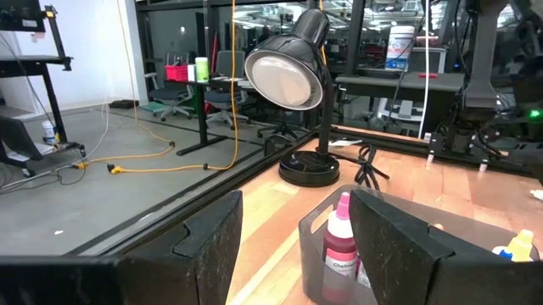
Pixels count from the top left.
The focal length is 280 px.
1. Of the spot at pixel (24, 102) and the lamp near (292, 76), which one is farther from the camera?
spot at pixel (24, 102)
2. Kindly provide the distance between the lamp near (292, 76) and the spot at pixel (13, 105). Use cm. Leave out the unit.
476.6
3. depth from camera for the spot at pixel (153, 223)
Use cm. Leave out the unit.
38.3
